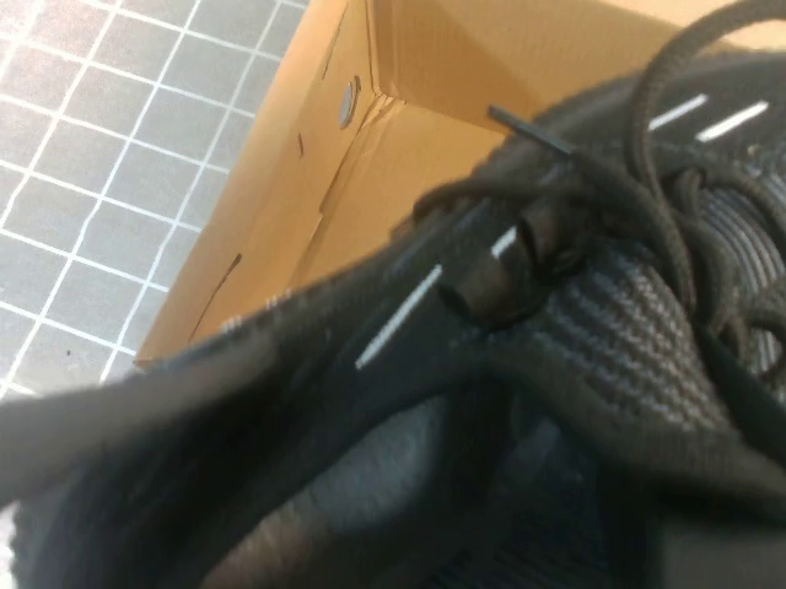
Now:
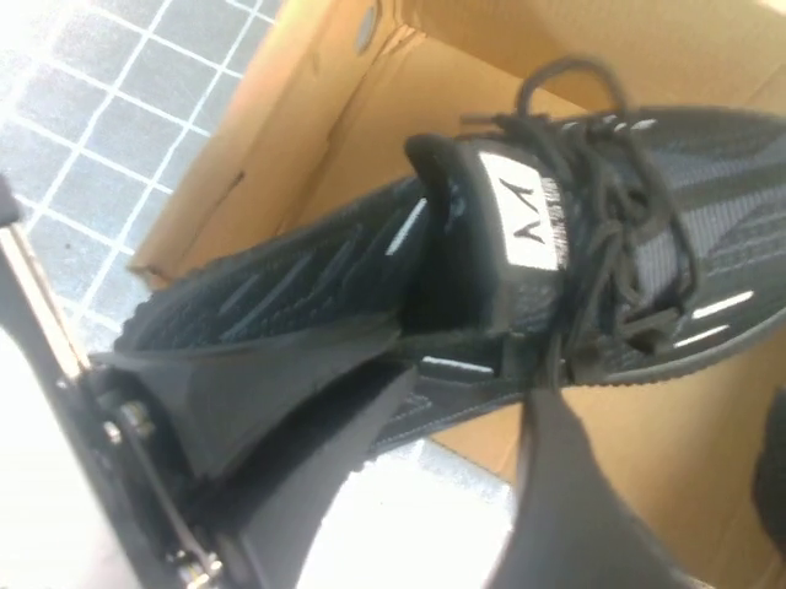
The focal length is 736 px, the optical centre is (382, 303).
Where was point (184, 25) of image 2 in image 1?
[164, 126]
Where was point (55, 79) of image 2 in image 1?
[44, 191]
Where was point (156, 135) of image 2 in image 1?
[146, 235]
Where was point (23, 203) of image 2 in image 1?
[23, 315]
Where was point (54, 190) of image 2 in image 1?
[51, 300]
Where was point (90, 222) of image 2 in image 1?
[88, 327]
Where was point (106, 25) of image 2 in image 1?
[88, 135]
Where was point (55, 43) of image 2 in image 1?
[42, 157]
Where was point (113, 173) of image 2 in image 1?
[107, 276]
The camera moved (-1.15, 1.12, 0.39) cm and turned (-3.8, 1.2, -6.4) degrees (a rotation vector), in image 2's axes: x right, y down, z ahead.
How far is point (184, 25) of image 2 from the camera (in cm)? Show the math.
Same point in image 1: (164, 126)
Lens distortion: small
With the camera's turn undone = (164, 126) rotated by (3.8, -1.2, 6.4) degrees = (167, 47)
Parallax in y = 47 - 25 = 22 px
Pixels from centre = 47 - 303 = -256 px
Depth = (focal length · move down - pixels from centre · move ahead) / parallax = (736 · 1.12 - (-256) · 0.39) / 22 = (824.32 - (-99.84)) / 22 = 924.16 / 22 = 42.0 cm
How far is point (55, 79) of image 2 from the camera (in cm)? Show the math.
Same point in image 1: (44, 191)
Lens distortion: small
With the camera's turn undone = (44, 191) rotated by (3.8, -1.2, 6.4) degrees = (38, 100)
Parallax in y = 100 - 79 = 21 px
Pixels from centre = 100 - 303 = -203 px
Depth = (focal length · move down - pixels from centre · move ahead) / parallax = (736 · 1.12 - (-203) · 0.39) / 21 = (824.32 - (-79.17)) / 21 = 903.49 / 21 = 43.0 cm
